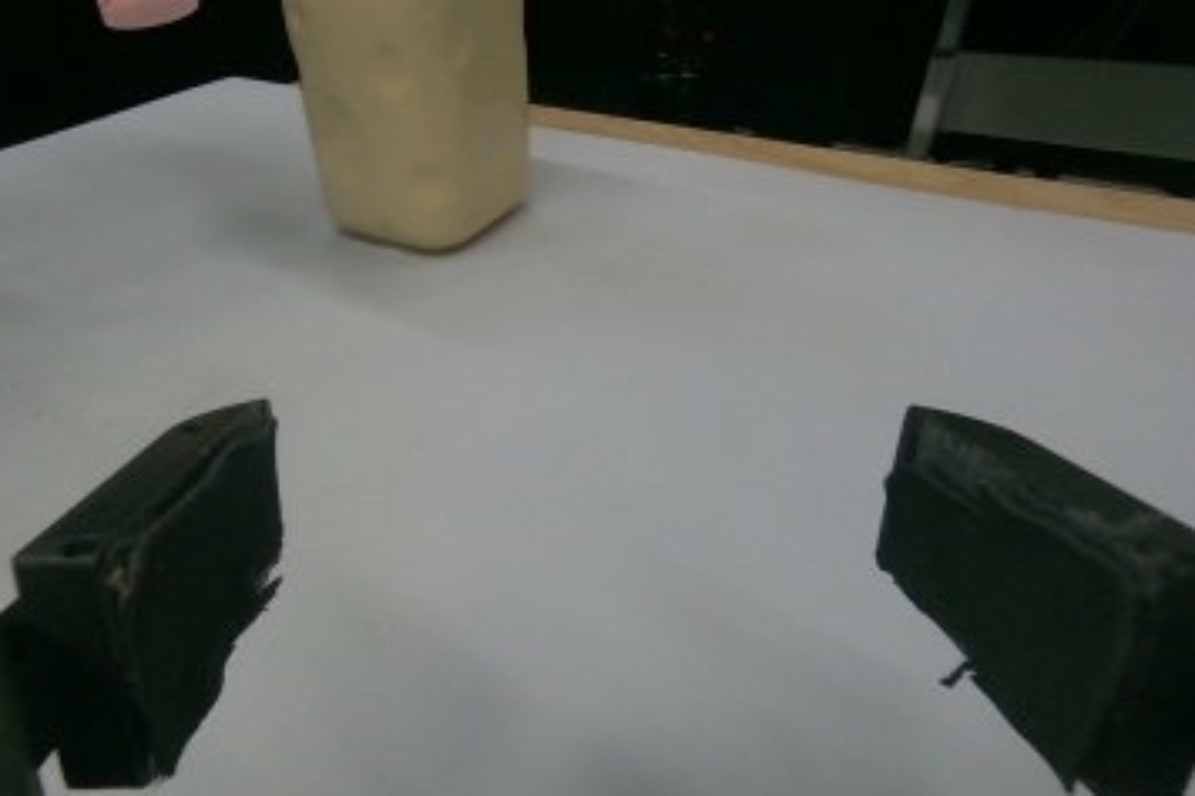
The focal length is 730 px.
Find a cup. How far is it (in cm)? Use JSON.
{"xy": [417, 115], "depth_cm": 29.2}
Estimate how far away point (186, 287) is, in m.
0.331
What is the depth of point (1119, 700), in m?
0.063
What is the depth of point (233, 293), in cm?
32.2
